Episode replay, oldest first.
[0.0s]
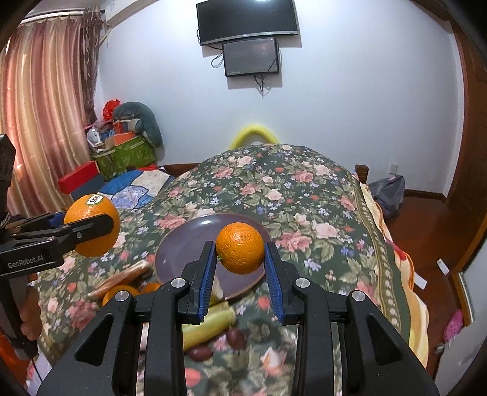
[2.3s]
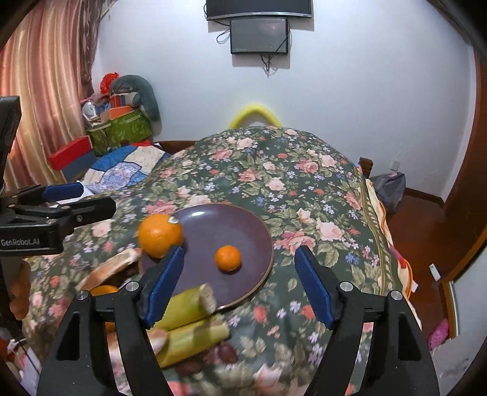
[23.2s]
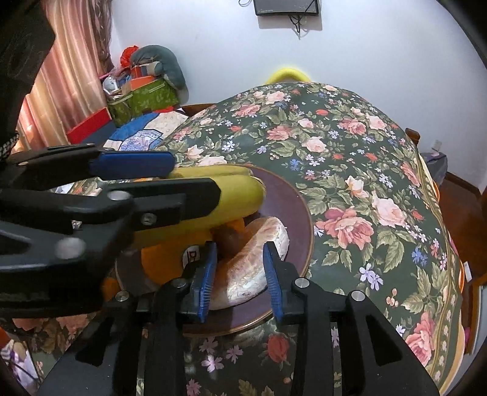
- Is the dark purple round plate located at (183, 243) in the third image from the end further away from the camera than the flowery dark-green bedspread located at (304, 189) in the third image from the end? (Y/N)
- N
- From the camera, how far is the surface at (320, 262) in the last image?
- 5.6 in
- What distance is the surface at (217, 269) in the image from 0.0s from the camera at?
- 10.9 in
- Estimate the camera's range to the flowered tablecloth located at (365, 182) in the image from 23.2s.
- 8.2 in
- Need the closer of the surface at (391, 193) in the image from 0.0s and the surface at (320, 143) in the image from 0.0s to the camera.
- the surface at (391, 193) in the image from 0.0s
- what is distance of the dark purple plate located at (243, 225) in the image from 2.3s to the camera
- 11.8 in
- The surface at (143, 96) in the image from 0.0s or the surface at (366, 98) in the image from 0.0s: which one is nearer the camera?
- the surface at (366, 98) in the image from 0.0s
